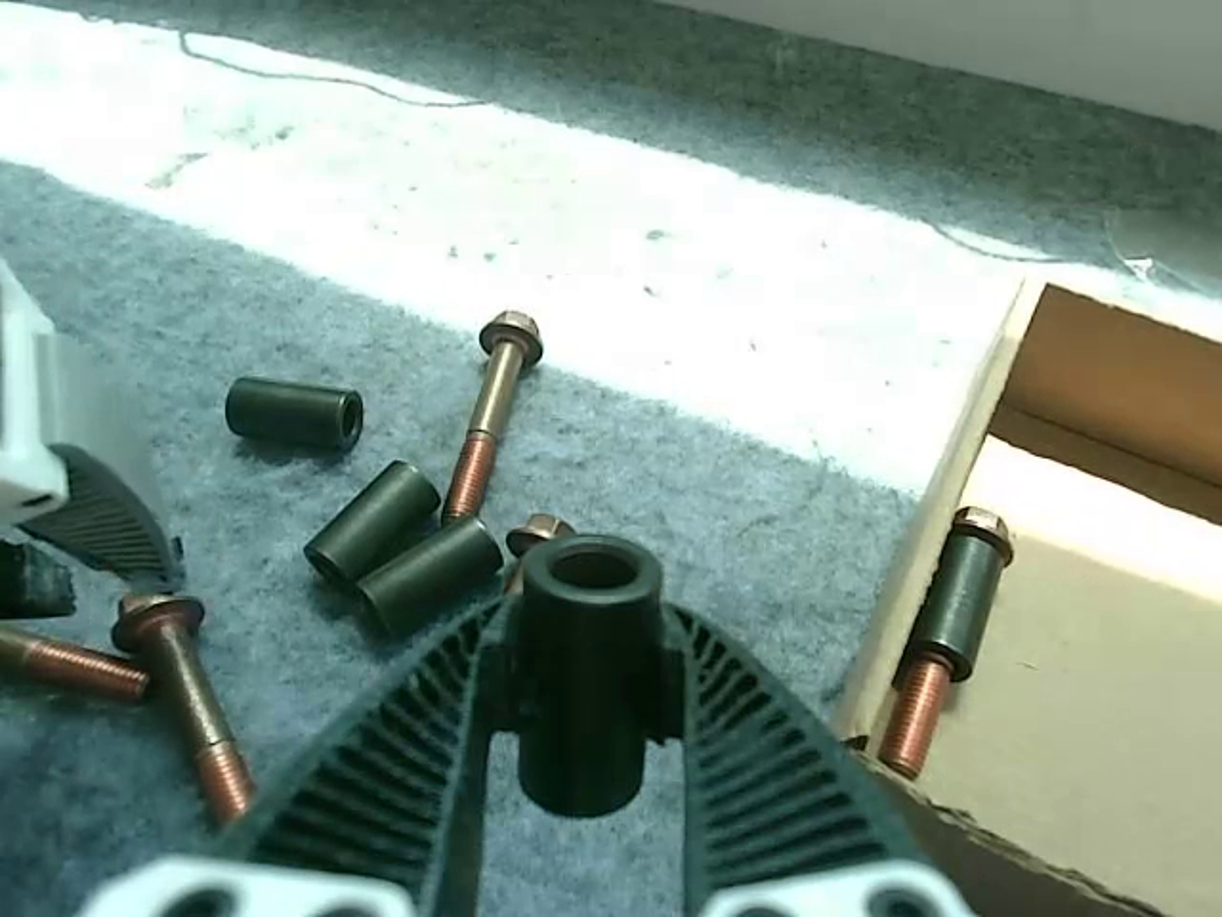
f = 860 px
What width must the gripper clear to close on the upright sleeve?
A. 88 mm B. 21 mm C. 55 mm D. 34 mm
B
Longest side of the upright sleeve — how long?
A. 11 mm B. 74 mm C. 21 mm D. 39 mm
D
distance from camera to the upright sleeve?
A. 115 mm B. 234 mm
A
